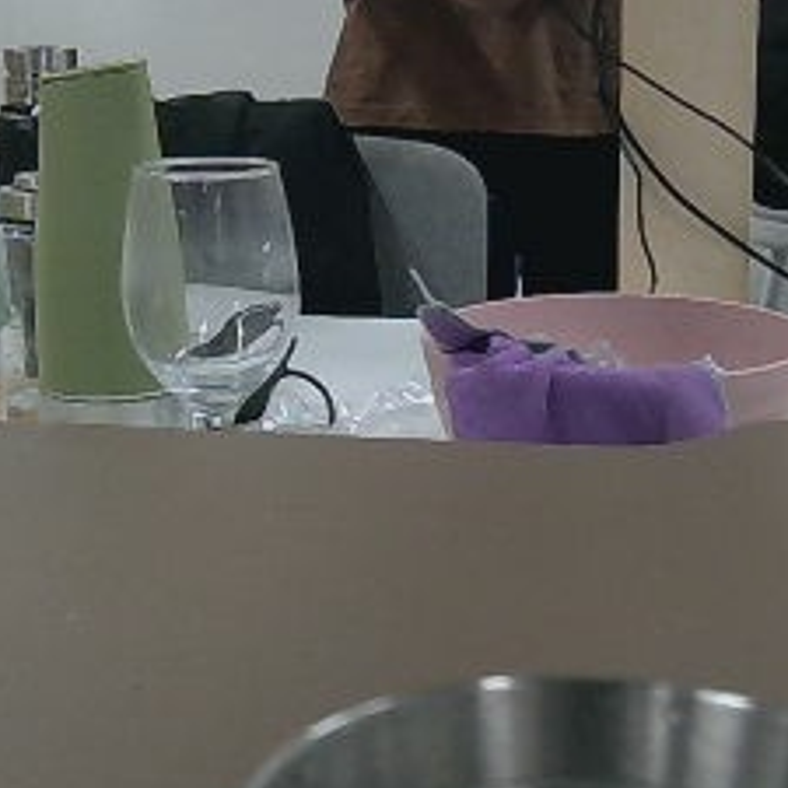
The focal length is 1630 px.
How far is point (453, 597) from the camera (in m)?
0.46
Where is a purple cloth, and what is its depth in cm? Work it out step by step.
Position in the image: (551, 397)
Endpoints: (446, 385), (722, 398)
Size in pixels = sqrt((722 - 446)**2 + (398 - 385)**2) = 276 px
True size ~ 12.3 cm
Distance = focal length * true size / size in pixels = 1630 * 12.3 / 276 = 72.6 cm
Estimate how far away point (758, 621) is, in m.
0.44
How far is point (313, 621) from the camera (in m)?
0.44
